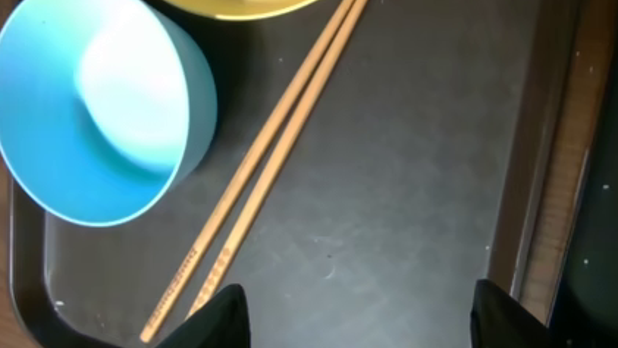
- the spot at pixel (441,99) distance from viewpoint: 22 cm
- the spot at pixel (159,118) distance from viewpoint: 28 cm
- the spot at pixel (294,251) distance from viewpoint: 27 cm
- the spot at pixel (398,131) distance from viewpoint: 23 cm
- the spot at pixel (217,60) distance from viewpoint: 26 cm
- the spot at pixel (614,213) distance from viewpoint: 21 cm
- the spot at pixel (501,332) depth estimate: 8 cm
